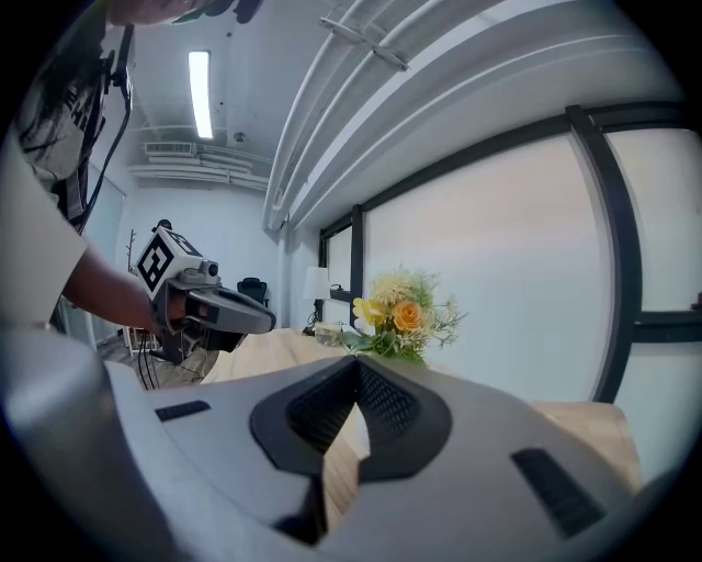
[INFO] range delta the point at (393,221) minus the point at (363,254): -308 mm
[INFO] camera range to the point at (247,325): 162 mm
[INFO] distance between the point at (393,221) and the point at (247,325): 1179 mm
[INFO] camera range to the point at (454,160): 697 mm
